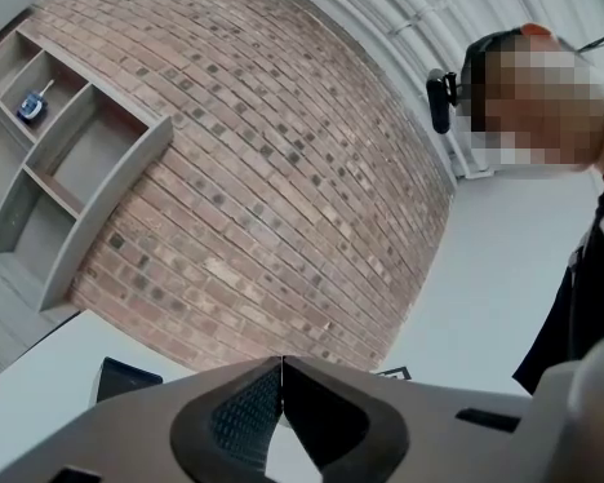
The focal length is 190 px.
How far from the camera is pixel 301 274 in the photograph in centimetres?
70.4

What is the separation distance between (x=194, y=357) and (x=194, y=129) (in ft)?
2.431

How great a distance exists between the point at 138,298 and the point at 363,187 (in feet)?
3.102

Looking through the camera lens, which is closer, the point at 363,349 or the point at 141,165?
the point at 141,165

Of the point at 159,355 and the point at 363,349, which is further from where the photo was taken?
the point at 363,349

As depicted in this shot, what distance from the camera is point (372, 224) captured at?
0.879 meters

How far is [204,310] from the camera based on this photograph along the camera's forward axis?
1.773 ft

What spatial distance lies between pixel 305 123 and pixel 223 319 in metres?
0.777

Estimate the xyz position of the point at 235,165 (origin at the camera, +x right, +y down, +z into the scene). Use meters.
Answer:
(-0.208, -0.246, 0.590)

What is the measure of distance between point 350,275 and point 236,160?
622 millimetres

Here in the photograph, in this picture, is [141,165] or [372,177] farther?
[372,177]

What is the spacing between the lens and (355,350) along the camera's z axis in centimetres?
85.5

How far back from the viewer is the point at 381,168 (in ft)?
3.006

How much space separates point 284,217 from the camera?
671 millimetres

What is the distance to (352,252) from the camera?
823 mm

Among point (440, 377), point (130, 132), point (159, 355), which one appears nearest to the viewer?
point (130, 132)

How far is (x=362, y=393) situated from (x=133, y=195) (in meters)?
0.664

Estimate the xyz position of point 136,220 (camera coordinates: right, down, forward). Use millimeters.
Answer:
(-471, -73, 449)

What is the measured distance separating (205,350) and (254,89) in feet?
3.076

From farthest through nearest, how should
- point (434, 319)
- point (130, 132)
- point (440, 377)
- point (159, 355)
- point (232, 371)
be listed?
point (434, 319) → point (440, 377) → point (159, 355) → point (130, 132) → point (232, 371)

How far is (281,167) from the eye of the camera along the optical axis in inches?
26.25

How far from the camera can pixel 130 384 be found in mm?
231

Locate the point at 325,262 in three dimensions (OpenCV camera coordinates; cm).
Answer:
(9.3, 8.2, 75.6)
